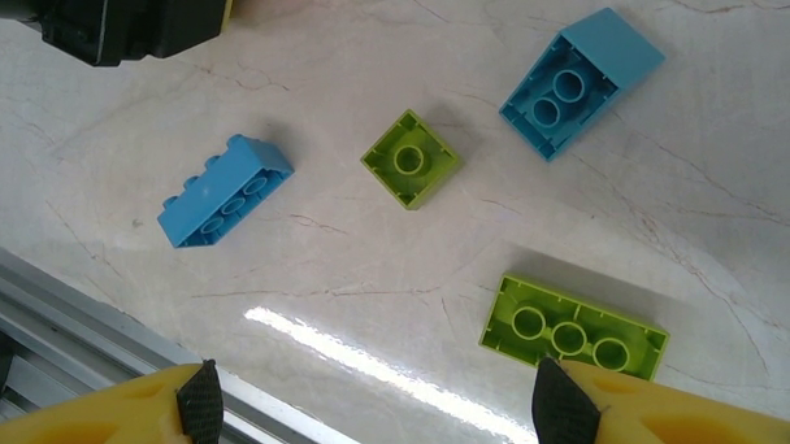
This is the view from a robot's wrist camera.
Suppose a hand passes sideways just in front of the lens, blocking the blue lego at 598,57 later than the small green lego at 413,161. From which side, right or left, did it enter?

left

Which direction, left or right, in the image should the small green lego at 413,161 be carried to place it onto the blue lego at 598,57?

right

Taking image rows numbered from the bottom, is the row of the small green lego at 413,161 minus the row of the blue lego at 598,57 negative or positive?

negative

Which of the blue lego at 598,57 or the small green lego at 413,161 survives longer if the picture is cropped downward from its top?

the small green lego

